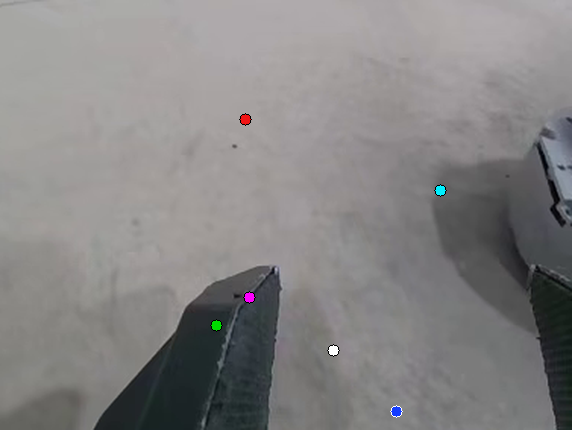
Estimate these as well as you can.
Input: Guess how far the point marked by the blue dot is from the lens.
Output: 12.6 centimeters.
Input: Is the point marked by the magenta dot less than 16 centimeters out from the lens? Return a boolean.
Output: True
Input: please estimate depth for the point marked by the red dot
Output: 19.3 centimeters.
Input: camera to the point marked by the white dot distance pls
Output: 13.5 centimeters.
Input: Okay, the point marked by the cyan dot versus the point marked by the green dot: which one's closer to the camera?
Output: The point marked by the green dot.
